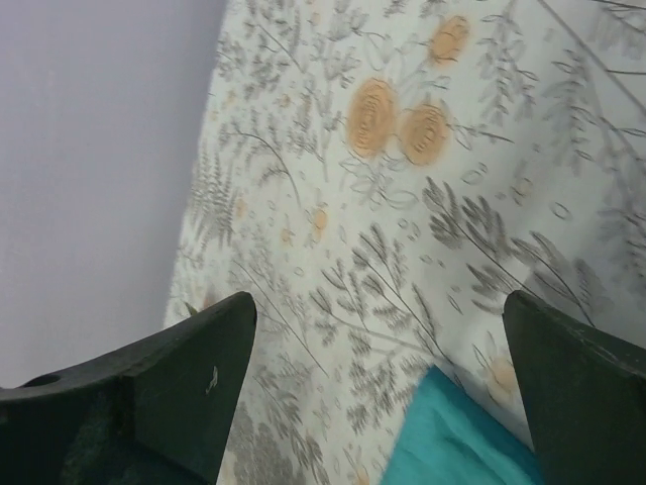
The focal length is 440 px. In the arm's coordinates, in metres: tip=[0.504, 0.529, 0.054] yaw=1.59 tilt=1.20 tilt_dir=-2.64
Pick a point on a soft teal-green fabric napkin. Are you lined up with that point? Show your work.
Soft teal-green fabric napkin: at (456, 447)
Where the gripper would land if lowered straight down: (457, 299)
Error right in the image ~ 0.008 m
Error up in the image ~ -0.052 m
Image right, in the arm's axes = (cos(yaw), sin(yaw)) = (cos(1.59), sin(1.59)) = (-0.019, 1.000)
Image up, in the arm's axes = (-sin(yaw), cos(yaw)) = (-1.000, -0.019)
Move = error right * image right + error up * image up = 0.008 * (-0.019, 1.000) + (-0.052) * (-1.000, -0.019) = (0.052, 0.009) m
Goal = tip + move = (0.504, 0.529) + (0.052, 0.009) = (0.556, 0.538) m
Length of the move = sqrt(0.052**2 + 0.009**2) = 0.053 m
Lined up (within 0.02 m)? 0.053 >= 0.02, so no
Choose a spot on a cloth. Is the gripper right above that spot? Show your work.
Cloth: at (461, 151)
Where the gripper would land if lowered straight down: (457, 299)
Error right in the image ~ 0.005 m
Error up in the image ~ 0.059 m
Image right, in the arm's axes = (cos(yaw), sin(yaw)) = (cos(1.59), sin(1.59)) = (-0.019, 1.000)
Image up, in the arm's axes = (-sin(yaw), cos(yaw)) = (-1.000, -0.019)
Move = error right * image right + error up * image up = 0.005 * (-0.019, 1.000) + 0.059 * (-1.000, -0.019) = (-0.059, 0.004) m
Goal = tip + move = (0.504, 0.529) + (-0.059, 0.004) = (0.445, 0.533) m
Length of the move = sqrt((-0.059)**2 + 0.004**2) = 0.059 m
Lined up (within 0.02 m)? 0.059 >= 0.02, so no
